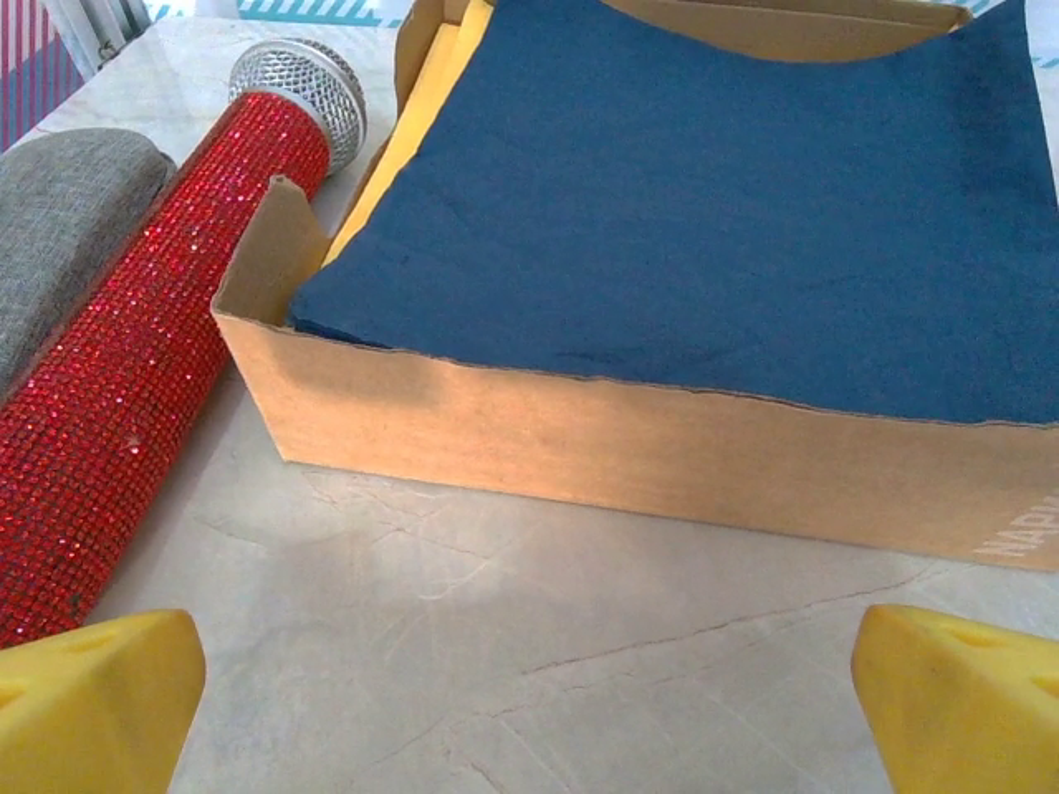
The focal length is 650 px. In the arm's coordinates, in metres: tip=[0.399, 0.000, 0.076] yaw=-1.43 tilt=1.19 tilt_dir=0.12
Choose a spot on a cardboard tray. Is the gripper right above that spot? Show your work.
Cardboard tray: at (662, 447)
Going straight down, the gripper lands at: (515, 750)
Gap right in the image: about 0.033 m
Gap up in the image: about 0.052 m
Image right, in the arm's axes = (cos(yaw), sin(yaw)) = (cos(-1.43), sin(-1.43)) = (0.140, -0.990)
Image up, in the arm's axes = (-sin(yaw), cos(yaw)) = (0.990, 0.140)
Move = gap right * image right + gap up * image up = 0.033 * (0.140, -0.990) + 0.052 * (0.990, 0.140) = (0.056, -0.025) m
New position = tip + move = (0.399, 0.000) + (0.056, -0.025) = (0.455, -0.025) m
Distance to move = sqrt(0.056^2 + (-0.025)^2) = 0.061 m
Lined up (within 0.02 m)? 0.061 >= 0.02, so no
